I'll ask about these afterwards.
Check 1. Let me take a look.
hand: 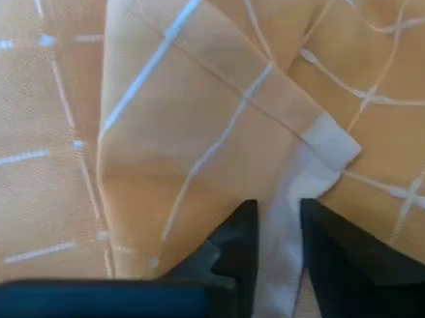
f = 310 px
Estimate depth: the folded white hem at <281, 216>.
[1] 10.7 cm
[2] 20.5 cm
[1]
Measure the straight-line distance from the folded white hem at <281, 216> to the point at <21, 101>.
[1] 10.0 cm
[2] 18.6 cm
[1]
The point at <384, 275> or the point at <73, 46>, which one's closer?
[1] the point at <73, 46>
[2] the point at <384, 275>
[2]
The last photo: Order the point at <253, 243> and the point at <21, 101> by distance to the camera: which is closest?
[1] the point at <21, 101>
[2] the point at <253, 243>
[2]
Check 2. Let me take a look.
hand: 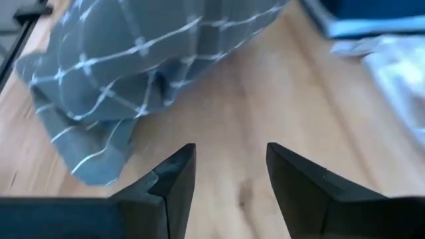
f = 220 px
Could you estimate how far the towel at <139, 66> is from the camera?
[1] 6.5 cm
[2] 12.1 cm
[2]
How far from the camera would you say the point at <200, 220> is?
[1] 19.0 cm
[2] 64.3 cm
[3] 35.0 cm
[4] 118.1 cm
[1]
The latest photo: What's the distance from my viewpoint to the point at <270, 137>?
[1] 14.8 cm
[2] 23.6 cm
[2]
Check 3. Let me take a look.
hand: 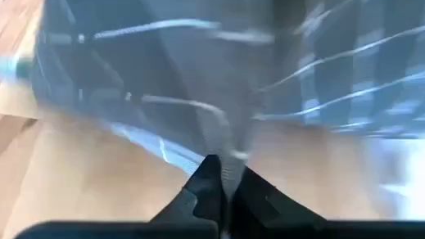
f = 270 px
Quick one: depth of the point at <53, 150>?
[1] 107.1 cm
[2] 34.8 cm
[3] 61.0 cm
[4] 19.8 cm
[4]
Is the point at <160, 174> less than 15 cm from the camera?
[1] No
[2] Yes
[1]
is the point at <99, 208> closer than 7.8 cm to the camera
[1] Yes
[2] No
[2]
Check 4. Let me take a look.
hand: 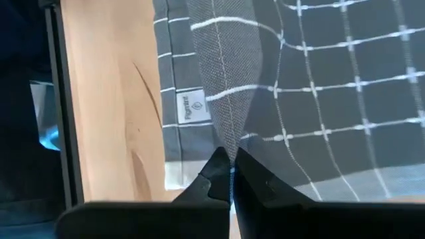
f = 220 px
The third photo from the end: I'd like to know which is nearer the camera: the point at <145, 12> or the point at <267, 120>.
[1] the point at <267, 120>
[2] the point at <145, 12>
[2]
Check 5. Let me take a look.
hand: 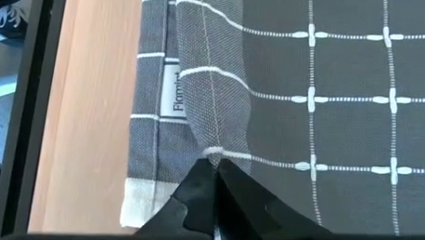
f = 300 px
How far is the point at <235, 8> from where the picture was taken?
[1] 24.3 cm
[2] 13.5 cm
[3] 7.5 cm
[2]
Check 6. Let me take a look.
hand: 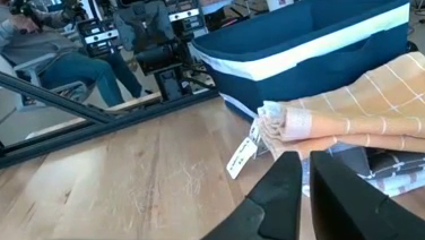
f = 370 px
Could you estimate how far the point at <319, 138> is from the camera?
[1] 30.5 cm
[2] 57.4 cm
[1]
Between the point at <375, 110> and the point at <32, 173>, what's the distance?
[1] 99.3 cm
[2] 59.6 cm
[2]
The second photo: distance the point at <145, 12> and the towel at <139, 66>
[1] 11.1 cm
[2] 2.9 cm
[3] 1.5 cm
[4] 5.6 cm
[2]
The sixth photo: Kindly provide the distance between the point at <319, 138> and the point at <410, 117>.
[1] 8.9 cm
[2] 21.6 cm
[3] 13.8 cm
[1]
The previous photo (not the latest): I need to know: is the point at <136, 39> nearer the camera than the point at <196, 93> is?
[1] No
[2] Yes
[1]
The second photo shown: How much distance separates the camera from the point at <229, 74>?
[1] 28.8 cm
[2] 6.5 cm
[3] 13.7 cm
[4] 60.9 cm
[1]
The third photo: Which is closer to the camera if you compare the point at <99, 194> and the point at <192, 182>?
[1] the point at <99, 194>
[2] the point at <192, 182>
[2]
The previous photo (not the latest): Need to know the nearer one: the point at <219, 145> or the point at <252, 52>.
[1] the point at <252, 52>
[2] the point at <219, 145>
[2]
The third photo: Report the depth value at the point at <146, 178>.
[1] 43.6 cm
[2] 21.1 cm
[2]
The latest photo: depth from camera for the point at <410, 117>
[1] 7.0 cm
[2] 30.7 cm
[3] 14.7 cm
[2]
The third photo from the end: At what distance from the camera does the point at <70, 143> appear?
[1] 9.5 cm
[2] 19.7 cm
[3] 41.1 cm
[2]
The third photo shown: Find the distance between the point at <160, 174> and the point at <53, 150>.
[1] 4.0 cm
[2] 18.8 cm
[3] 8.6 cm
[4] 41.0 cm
[3]
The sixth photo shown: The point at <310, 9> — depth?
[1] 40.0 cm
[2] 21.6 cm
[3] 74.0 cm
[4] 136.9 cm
[3]
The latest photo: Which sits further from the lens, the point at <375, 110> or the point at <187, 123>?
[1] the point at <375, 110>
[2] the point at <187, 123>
[2]
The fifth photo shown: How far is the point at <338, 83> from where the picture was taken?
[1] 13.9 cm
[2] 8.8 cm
[1]
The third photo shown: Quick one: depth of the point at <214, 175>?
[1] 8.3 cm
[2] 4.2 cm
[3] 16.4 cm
[1]
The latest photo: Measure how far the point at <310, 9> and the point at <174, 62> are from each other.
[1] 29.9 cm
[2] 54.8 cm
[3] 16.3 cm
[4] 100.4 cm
[1]
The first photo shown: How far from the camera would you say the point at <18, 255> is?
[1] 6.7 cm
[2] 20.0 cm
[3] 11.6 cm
[3]
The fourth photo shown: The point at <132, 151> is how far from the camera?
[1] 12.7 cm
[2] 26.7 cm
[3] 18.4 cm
[3]
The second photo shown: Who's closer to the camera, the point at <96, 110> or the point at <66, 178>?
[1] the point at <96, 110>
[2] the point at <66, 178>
[1]
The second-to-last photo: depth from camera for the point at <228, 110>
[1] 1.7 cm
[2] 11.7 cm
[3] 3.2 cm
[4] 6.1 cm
[2]
